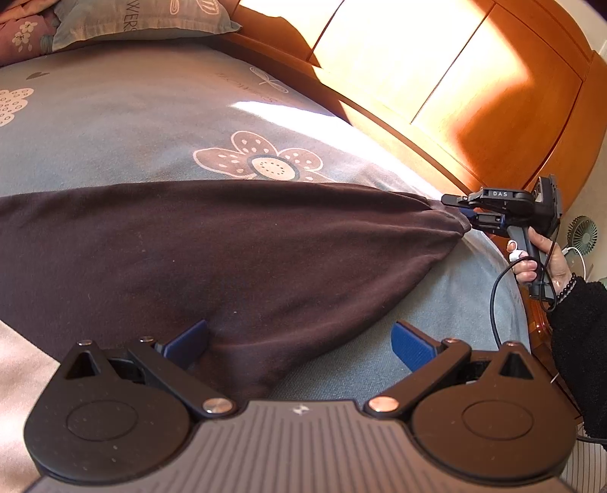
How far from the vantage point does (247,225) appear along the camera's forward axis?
0.210 metres

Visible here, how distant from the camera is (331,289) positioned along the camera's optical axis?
20.2 cm

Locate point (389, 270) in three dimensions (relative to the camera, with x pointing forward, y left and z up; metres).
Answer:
(0.248, -0.081, -0.011)

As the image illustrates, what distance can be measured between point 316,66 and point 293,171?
0.364 metres

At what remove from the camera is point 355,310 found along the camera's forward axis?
0.195 meters

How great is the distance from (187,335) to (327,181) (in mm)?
248

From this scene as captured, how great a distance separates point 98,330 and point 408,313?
22.6 centimetres

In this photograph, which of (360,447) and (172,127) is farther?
(172,127)

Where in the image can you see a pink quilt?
(22,33)

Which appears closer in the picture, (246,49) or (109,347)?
(109,347)

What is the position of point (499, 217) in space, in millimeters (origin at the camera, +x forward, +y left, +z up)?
(346, -300, 61)

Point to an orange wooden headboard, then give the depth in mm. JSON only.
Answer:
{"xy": [474, 87], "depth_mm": 392}

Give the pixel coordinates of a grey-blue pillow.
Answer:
(141, 22)

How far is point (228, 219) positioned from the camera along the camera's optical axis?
0.673ft

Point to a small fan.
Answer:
(582, 234)

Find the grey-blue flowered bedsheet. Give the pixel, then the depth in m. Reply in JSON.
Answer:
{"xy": [113, 124], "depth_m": 0.220}

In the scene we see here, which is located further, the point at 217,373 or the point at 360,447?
the point at 217,373

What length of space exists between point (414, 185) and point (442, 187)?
100mm

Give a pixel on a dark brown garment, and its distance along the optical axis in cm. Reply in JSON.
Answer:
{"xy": [212, 258], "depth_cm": 17.6}

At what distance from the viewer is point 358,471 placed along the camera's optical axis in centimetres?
4.1

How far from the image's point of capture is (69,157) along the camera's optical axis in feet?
0.557

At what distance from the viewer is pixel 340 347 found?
17.8 centimetres

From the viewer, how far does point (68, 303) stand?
11.1cm
